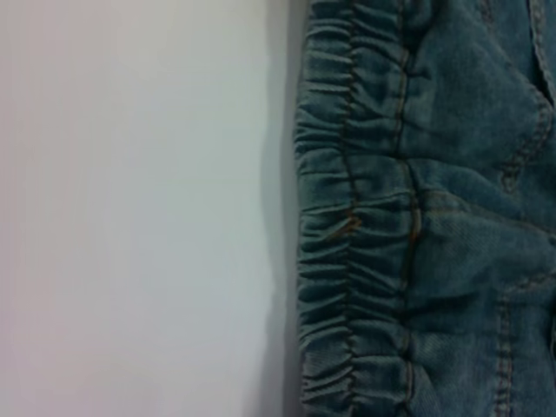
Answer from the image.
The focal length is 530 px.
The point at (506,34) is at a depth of 25.5 centimetres.
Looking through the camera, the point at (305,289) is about 19.2 centimetres away.
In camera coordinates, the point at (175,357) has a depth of 17.1 centimetres.
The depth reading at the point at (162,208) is 17.4 centimetres.
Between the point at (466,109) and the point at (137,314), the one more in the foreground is the point at (137,314).
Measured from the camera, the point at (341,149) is 20.5 centimetres away.
